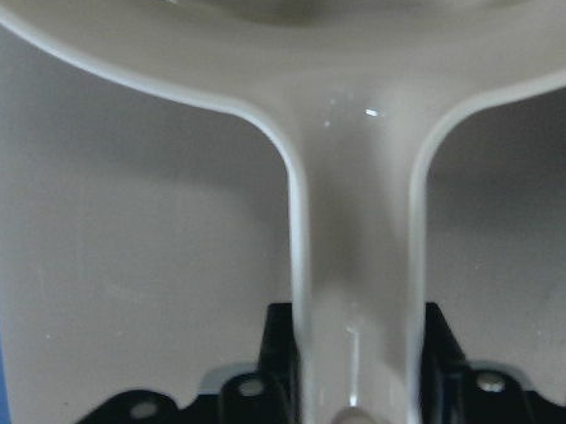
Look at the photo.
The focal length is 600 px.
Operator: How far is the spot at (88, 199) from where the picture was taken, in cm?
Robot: 21.0 centimetres
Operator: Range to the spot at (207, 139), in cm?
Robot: 19.8 centimetres
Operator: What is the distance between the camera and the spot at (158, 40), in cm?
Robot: 15.3 centimetres
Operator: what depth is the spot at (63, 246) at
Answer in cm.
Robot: 21.8 centimetres
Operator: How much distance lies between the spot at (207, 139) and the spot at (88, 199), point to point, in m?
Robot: 0.048 metres
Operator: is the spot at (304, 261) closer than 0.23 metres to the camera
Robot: yes
